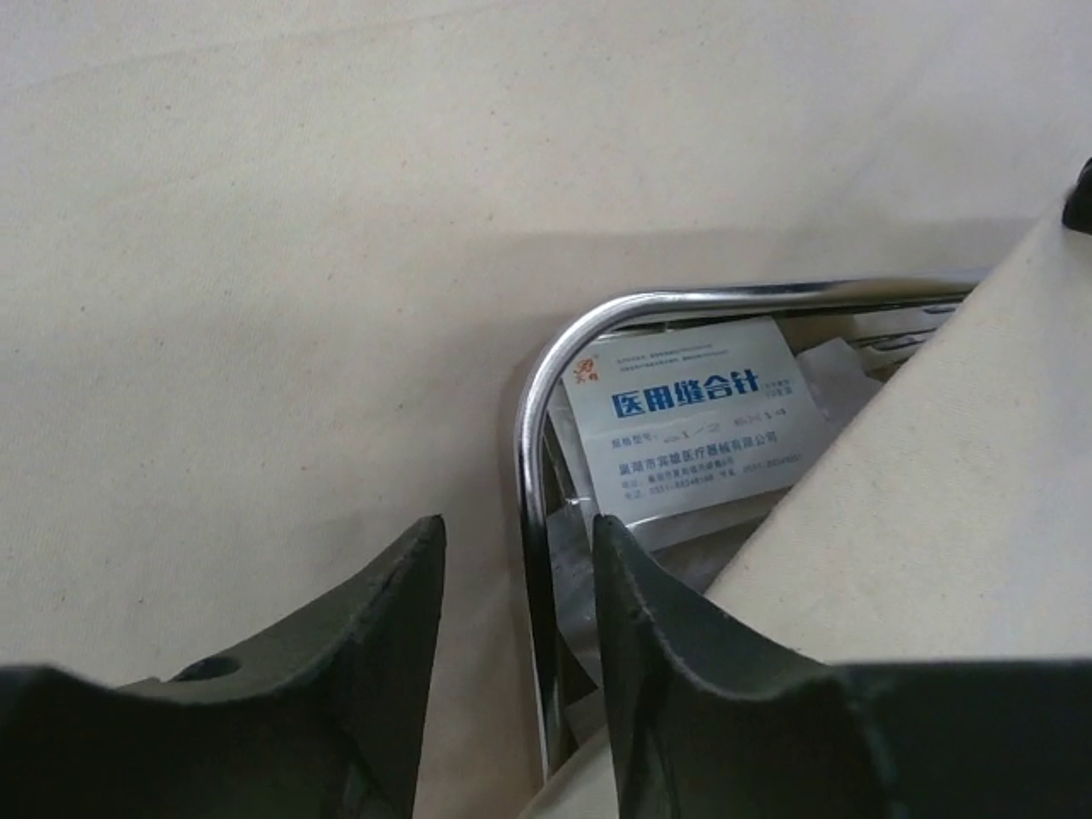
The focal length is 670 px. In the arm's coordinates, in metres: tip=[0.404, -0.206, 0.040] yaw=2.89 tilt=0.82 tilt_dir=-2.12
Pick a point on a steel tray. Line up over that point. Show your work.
Steel tray: pixel (534, 427)
Spot straight below the gripper: (511, 516)
Gap right in the picture ≈ 0.005 m
Gap up in the picture ≈ 0.021 m
Picture right, in the arm's axes = (cos(yaw), sin(yaw)) = (cos(2.89), sin(2.89)) = (-0.969, 0.249)
Picture up, in the arm's axes = (-sin(yaw), cos(yaw)) = (-0.249, -0.969)
Move = gap right · picture right + gap up · picture up = 0.005 · (-0.969, 0.249) + 0.021 · (-0.249, -0.969) = (-0.010, -0.019) m
Goal = tip + move = (0.404, -0.206) + (-0.010, -0.019) = (0.394, -0.225) m
Length of the move = √((-0.010)² + (-0.019)²) = 0.021 m
Already lined up (within 0.02 m)? 0.021 ≥ 0.02, so no
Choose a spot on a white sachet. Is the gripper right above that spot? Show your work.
White sachet: pixel (691, 418)
Spot straight below the gripper: (511, 516)
Gap right in the picture ≈ 0.044 m
Gap up in the picture ≈ 0.023 m
Picture right, in the arm's axes = (cos(yaw), sin(yaw)) = (cos(2.89), sin(2.89)) = (-0.969, 0.249)
Picture up, in the arm's axes = (-sin(yaw), cos(yaw)) = (-0.249, -0.969)
Move = gap right · picture right + gap up · picture up = 0.044 · (-0.969, 0.249) + 0.023 · (-0.249, -0.969) = (-0.048, -0.011) m
Goal = tip + move = (0.404, -0.206) + (-0.048, -0.011) = (0.356, -0.217) m
Length of the move = √((-0.048)² + (-0.011)²) = 0.049 m
Lined up (within 0.02 m)? 0.049 ≥ 0.02, so no
